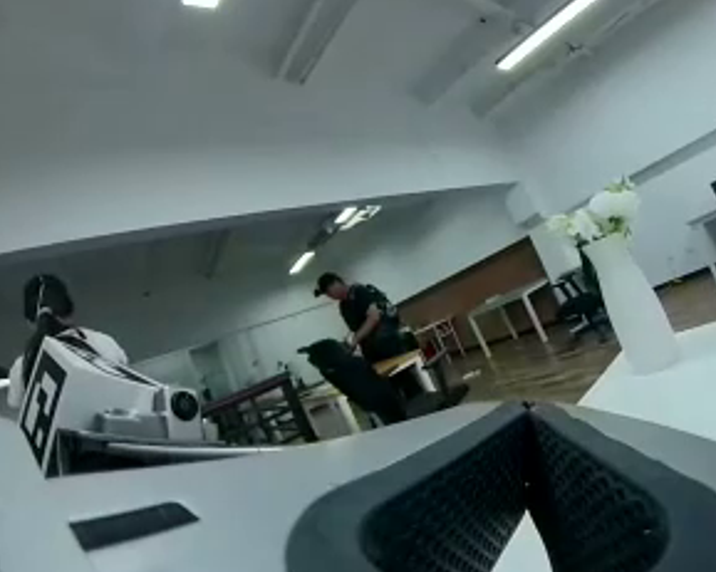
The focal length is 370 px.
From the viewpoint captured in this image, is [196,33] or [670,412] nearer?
[670,412]

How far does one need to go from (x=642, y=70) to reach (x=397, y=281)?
471.9 cm

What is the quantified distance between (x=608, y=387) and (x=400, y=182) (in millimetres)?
3576

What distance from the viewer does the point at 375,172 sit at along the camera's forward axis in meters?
3.736

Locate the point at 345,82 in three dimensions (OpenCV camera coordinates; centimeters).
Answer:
(-25.5, -211.7, 381.6)

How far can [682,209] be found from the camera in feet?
10.136

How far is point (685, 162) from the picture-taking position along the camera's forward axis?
2.899 m

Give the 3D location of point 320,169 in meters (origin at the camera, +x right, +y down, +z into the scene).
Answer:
(-0.370, -1.031, 3.469)

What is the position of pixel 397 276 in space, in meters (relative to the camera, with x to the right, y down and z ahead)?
(0.618, -0.154, 6.175)

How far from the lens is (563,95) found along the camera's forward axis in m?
3.910

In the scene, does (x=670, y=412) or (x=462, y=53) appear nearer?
(x=670, y=412)

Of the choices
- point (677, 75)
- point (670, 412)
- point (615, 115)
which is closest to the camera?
point (670, 412)

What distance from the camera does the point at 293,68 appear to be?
3.388m

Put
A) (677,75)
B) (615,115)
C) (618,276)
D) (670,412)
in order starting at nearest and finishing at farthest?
(670,412) → (618,276) → (677,75) → (615,115)

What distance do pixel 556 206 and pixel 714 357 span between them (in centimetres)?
481.5

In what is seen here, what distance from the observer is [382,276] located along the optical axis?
6.274 meters

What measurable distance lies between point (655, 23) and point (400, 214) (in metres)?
4.601

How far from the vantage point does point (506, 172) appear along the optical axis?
4.751 metres

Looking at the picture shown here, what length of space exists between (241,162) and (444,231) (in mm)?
3580

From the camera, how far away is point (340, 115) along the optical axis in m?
3.700

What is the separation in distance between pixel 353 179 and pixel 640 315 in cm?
333.5

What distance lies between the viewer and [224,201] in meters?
3.004

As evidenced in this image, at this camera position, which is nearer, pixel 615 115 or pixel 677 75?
pixel 677 75
